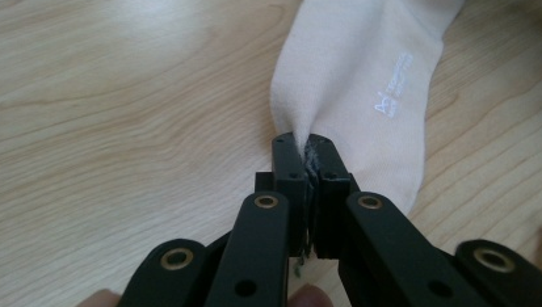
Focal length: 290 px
Depth estimate for the sock at column 361, row 75, please.
About 13.2 cm.
Depth estimate for the point at column 85, row 122, please.
About 11.8 cm.
Depth estimate for the point at column 421, row 117, please.
About 14.1 cm.
Depth estimate for the point at column 314, row 159, please.
About 8.8 cm.
Depth estimate for the point at column 522, row 34, please.
About 17.8 cm.
Depth estimate for the point at column 215, row 72, please.
About 13.7 cm.
How long would a straight line from the point at column 62, row 293 to the sock at column 361, row 75 be?
About 14.3 cm.
